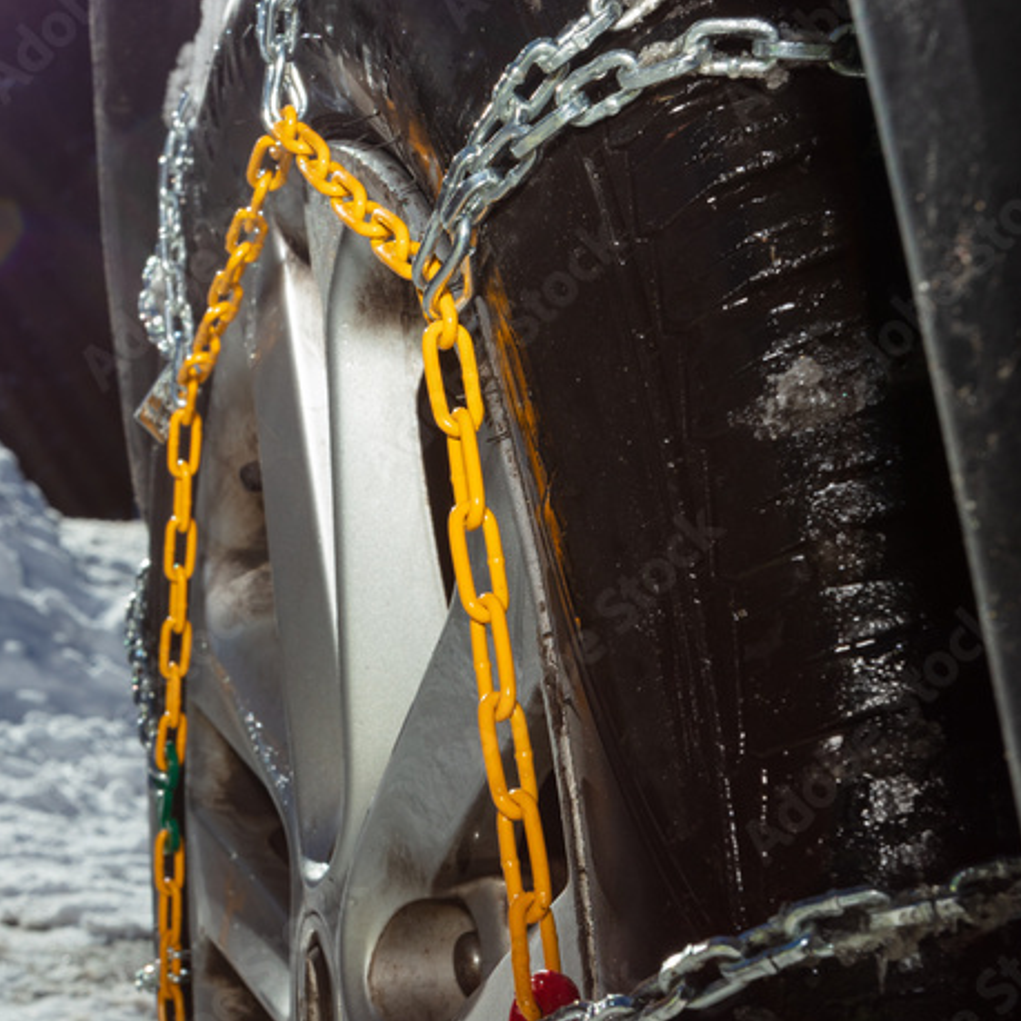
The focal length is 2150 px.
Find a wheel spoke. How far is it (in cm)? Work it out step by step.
Pixel: (377, 506)
Opposite edges: (323, 203), (354, 830)
Span in pixels = sqrt((354 - 323)^2 + (830 - 203)^2) = 628 px
Real span ≈ 17.7 cm
Distance from the camera = focal length * real span / span in pixels = 2150 * 17.7 / 628 = 60.6 cm
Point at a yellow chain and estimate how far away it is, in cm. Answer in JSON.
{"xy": [170, 926], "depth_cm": 76.4}
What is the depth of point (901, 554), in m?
0.40
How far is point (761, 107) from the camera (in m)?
0.41
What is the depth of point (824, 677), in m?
0.41
